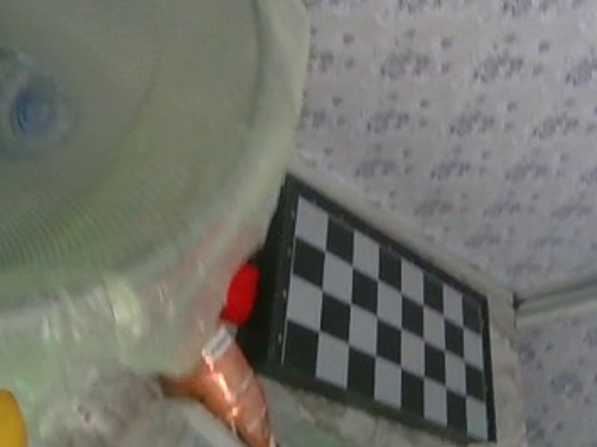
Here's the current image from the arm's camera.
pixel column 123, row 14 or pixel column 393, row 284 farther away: pixel column 393, row 284
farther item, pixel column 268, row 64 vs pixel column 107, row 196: pixel column 107, row 196
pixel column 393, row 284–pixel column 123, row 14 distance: 0.463 m
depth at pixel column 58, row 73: 0.326 m
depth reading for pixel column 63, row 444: 0.450 m
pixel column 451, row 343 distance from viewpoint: 0.747 m
